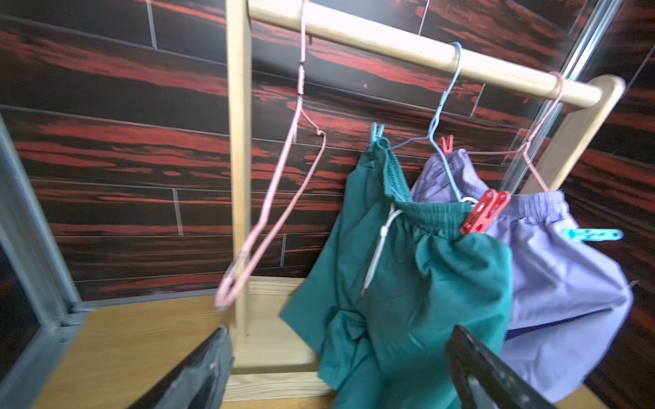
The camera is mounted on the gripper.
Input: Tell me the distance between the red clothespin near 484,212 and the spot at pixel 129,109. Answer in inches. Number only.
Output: 20.8
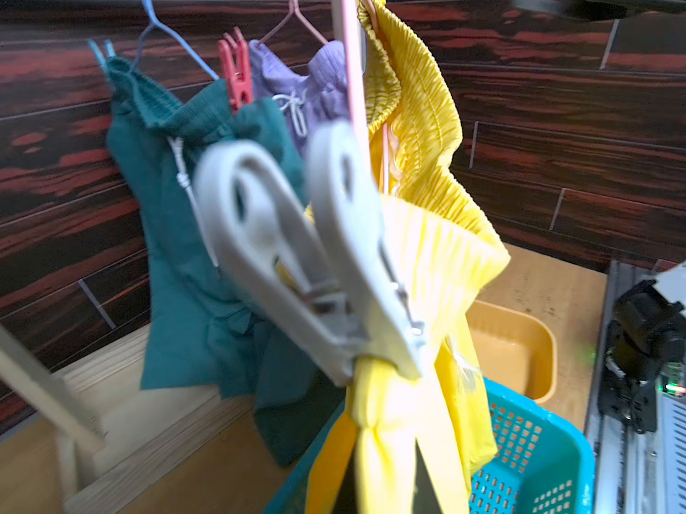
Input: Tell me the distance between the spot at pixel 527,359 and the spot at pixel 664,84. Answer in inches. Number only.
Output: 20.0
